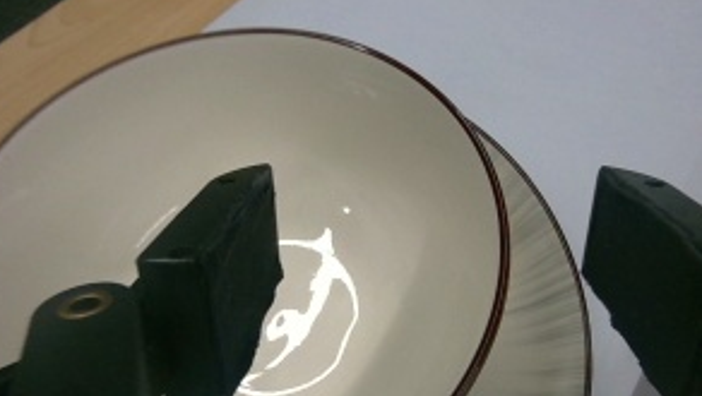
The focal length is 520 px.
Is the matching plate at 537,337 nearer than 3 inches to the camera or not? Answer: no
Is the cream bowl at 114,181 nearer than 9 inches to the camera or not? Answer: yes
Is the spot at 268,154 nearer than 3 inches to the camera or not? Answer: no
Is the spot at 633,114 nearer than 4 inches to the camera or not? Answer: no
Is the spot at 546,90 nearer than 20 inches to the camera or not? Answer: yes
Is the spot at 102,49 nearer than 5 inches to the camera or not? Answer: no
